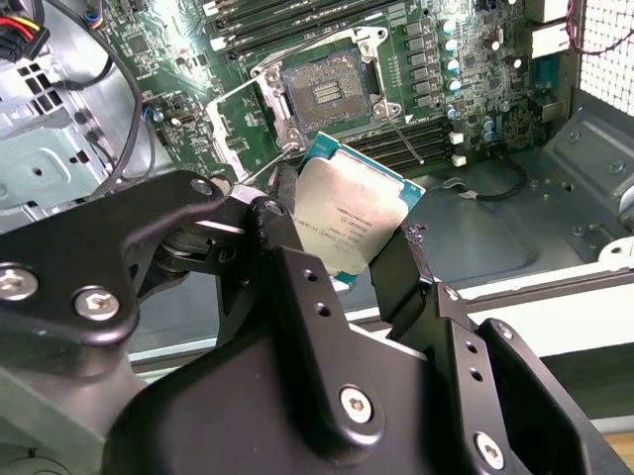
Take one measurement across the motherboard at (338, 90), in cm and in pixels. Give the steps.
Physical size ≈ 30.7 cm
Edge pixels: (143, 90), (548, 90)
Size in pixels = 548 - 143 = 405 px
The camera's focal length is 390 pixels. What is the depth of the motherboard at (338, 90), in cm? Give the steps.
Depth = focal length × physical size / size in pixels = 390 × 30.7 / 405 = 29.6 cm
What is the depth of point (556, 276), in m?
0.207
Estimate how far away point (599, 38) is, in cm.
22.4
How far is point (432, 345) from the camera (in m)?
0.098
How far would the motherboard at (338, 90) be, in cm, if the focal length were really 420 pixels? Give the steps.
Depth = focal length × physical size / size in pixels = 420 × 30.7 / 405 = 31.8 cm
